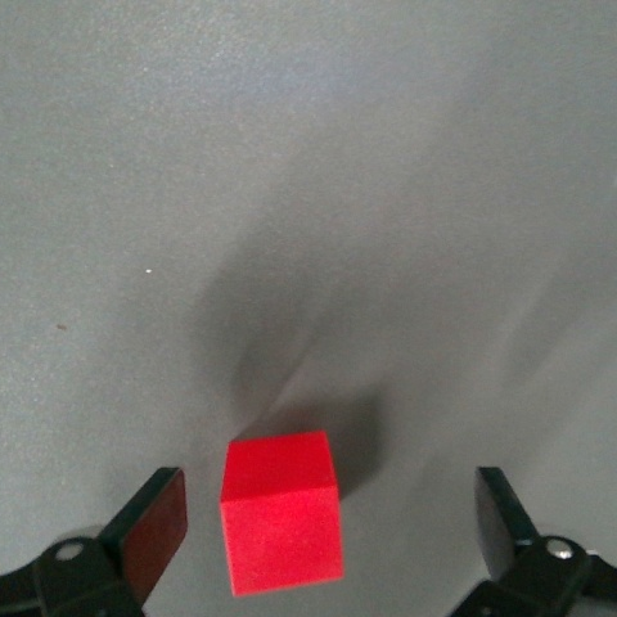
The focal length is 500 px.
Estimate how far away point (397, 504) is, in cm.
19.1
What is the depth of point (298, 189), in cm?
15.8
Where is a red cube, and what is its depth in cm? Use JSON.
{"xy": [279, 491], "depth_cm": 14.0}
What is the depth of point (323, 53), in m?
0.15
